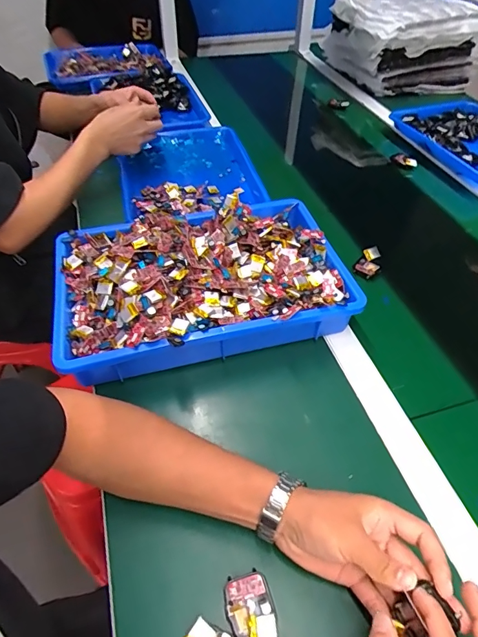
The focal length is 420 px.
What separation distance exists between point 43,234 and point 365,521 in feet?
2.314

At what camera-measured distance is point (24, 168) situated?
0.669 m

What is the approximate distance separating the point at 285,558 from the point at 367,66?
3.474ft

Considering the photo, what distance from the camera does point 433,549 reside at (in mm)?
316

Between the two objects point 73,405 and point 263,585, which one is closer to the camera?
point 263,585

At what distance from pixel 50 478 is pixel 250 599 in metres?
0.475

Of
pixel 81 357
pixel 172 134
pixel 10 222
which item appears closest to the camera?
pixel 81 357

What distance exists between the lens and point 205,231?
615mm

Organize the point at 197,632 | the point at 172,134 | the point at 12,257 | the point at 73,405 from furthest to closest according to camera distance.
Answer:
the point at 172,134 > the point at 12,257 > the point at 73,405 > the point at 197,632

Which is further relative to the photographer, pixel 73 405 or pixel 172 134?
pixel 172 134

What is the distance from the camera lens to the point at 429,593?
30.6 cm

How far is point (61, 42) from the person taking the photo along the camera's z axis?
4.649 feet

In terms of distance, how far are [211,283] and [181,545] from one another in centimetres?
28.4

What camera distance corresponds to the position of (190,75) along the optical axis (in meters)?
1.406

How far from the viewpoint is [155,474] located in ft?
1.218

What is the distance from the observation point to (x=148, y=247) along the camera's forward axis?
53.4 cm

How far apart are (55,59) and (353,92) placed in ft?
3.097

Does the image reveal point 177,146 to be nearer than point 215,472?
No

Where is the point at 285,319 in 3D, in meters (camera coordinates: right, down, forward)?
(0.054, 0.001, 0.485)

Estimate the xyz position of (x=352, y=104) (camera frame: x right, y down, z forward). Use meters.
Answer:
(0.283, -0.535, 1.044)

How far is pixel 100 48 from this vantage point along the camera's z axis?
3.904ft

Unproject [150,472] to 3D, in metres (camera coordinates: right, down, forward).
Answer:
(-0.078, 0.137, 0.372)

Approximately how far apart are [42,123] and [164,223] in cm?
74.0
